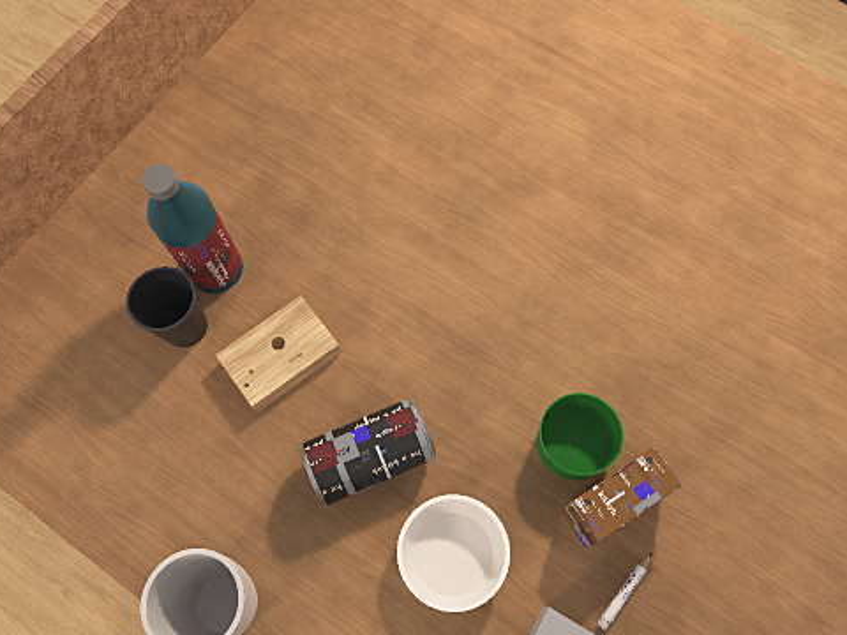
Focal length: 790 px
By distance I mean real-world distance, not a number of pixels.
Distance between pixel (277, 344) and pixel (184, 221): 6.8 inches
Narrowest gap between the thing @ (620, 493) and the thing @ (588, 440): 0.3 inches
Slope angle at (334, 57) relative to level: 0 deg
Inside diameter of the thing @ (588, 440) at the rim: 3.1 inches
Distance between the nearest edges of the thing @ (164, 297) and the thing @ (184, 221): 0.4 inches
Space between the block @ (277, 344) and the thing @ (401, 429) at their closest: 2.6 inches
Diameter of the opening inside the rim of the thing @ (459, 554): 3.9 inches
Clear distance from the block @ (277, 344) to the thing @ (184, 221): 2.6 inches
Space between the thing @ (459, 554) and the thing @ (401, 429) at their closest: 1.4 inches
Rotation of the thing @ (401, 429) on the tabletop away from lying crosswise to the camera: 23 deg
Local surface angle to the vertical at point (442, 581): 90 deg
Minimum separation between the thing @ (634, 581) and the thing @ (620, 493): 1.5 inches
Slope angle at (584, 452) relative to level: 0 deg
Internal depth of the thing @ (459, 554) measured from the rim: 1.3 inches
